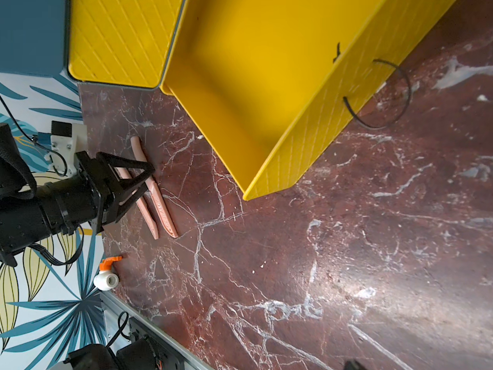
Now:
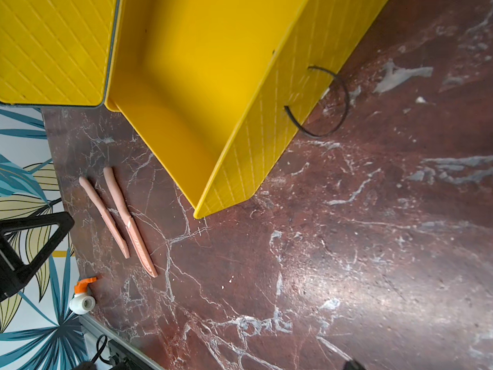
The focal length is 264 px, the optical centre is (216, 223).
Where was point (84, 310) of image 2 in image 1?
[107, 286]
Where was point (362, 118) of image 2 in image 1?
[417, 113]
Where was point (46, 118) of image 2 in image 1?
[83, 100]
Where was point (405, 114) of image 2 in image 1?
[464, 111]
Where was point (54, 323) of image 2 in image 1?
[77, 297]
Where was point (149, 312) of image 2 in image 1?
[174, 292]
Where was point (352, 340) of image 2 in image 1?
[385, 328]
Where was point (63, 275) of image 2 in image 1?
[88, 252]
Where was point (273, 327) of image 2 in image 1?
[302, 313]
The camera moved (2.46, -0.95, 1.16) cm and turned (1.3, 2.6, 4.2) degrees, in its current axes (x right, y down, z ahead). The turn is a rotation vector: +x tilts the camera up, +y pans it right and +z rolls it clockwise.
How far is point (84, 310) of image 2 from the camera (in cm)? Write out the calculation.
In image 1: (107, 286)
Lens distortion: small, but non-square pixels can throw off triangulation
Depth ≈ 57.2 cm
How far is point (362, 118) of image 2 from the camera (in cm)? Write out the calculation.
In image 1: (417, 113)
Lens distortion: small, but non-square pixels can throw off triangulation
Depth ≈ 15.9 cm
